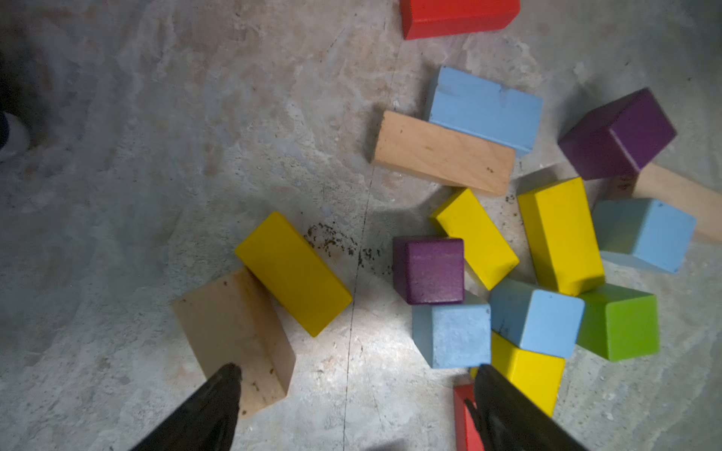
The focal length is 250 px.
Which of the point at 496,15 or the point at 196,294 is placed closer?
the point at 196,294

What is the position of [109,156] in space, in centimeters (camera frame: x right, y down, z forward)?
(-13.1, -3.6, 13.4)

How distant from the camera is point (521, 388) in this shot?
128mm

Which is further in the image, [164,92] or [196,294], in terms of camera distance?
[164,92]

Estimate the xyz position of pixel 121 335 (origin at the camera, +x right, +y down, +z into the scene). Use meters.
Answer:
(-0.129, 0.054, 0.139)

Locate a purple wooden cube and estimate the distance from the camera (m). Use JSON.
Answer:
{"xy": [428, 271], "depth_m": 0.121}

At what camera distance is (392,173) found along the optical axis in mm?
147

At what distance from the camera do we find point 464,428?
0.14 metres

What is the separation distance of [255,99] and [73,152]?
0.10 m

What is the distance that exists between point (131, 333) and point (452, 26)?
23.6 centimetres

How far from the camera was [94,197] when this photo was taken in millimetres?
134

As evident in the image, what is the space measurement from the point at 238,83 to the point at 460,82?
4.68 inches

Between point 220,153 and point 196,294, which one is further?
point 220,153

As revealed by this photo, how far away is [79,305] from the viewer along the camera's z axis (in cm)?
13.6

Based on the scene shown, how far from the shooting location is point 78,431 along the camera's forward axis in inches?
5.47

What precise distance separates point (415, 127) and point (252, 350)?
0.13m

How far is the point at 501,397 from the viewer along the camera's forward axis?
0.255ft

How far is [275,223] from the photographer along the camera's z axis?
0.422ft
